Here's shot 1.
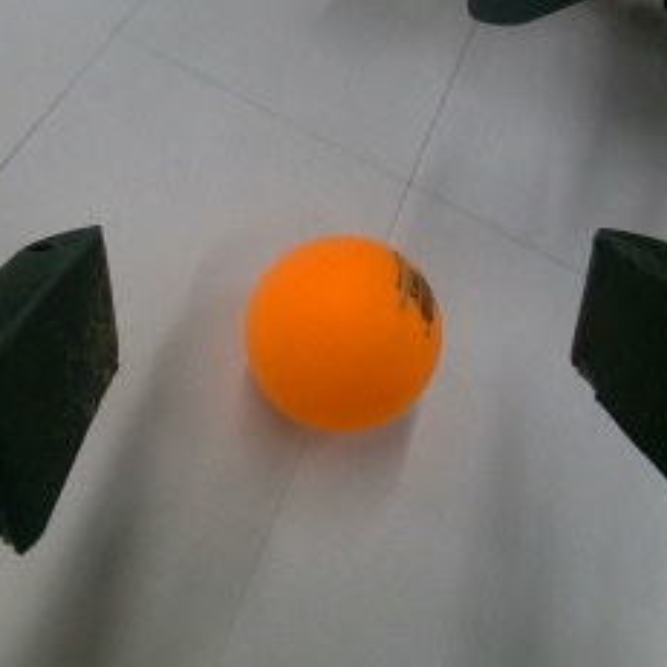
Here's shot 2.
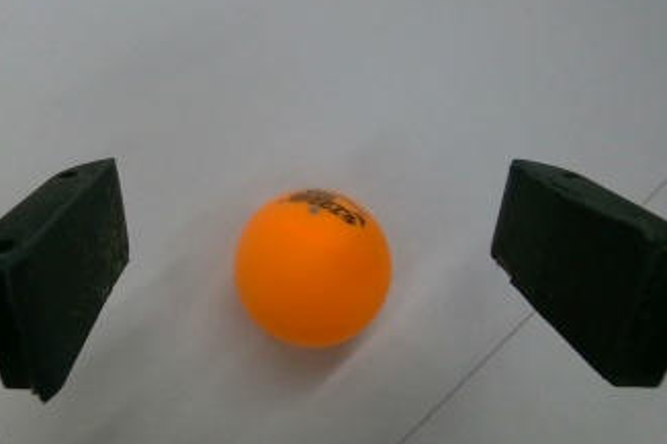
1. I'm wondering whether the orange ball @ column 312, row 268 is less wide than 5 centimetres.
yes
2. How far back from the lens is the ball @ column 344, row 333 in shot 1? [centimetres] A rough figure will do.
11 centimetres
